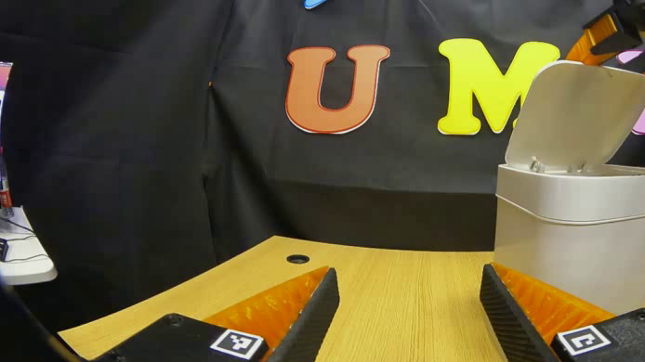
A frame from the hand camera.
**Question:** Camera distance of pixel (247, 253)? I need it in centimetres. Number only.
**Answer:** 67.6

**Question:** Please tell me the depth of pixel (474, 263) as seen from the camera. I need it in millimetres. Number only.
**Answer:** 581

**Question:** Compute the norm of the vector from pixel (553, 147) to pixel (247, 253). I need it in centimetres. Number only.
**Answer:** 65.7

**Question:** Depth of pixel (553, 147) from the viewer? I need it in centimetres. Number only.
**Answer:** 29.8

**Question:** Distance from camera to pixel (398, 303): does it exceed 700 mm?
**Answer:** no

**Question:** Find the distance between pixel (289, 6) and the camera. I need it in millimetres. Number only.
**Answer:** 817

